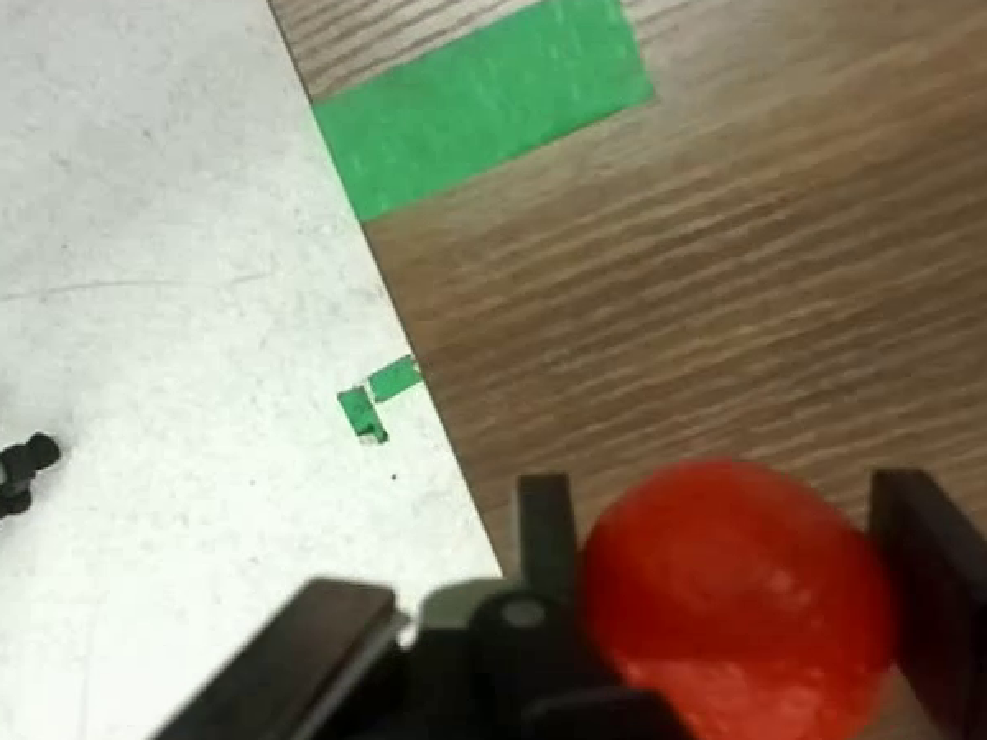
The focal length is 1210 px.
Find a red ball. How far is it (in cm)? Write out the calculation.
Pixel: (736, 637)
Opposite edges: (629, 490), (865, 726)
Span in pixels = sqrt((865 - 629)^2 + (726 - 490)^2) = 334 px
True span ≈ 4.2 cm
Distance from the camera = focal length * true span / span in pixels = 1210 * 4.2 / 334 = 15.2 cm
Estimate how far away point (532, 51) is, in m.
0.21
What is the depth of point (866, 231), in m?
0.21
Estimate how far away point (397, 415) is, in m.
0.90
